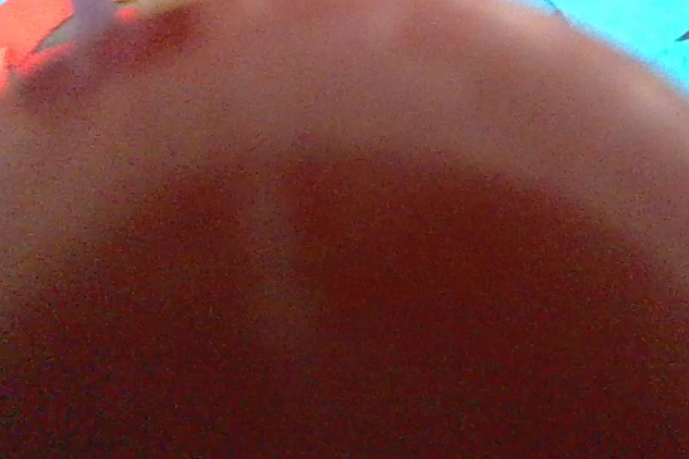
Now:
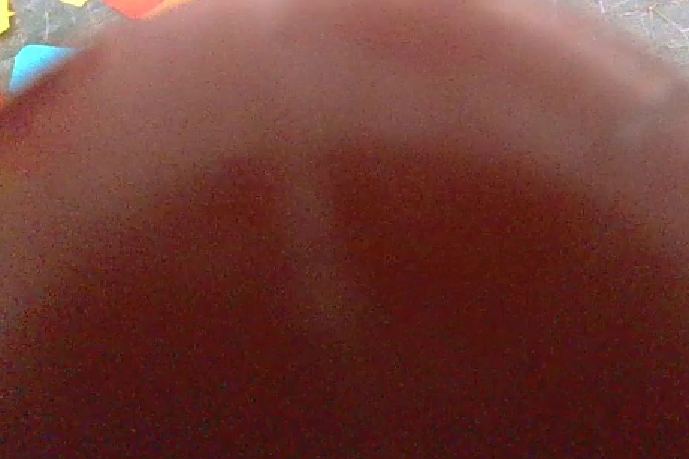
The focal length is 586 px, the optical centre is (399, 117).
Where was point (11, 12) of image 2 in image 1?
out of view
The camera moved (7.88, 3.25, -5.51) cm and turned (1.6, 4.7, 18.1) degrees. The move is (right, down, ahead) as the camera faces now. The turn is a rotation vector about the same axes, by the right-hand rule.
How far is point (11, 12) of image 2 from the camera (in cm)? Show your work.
Match in image 1: out of view, so can't triangulate
Depth by eye ≈ 37.4 cm
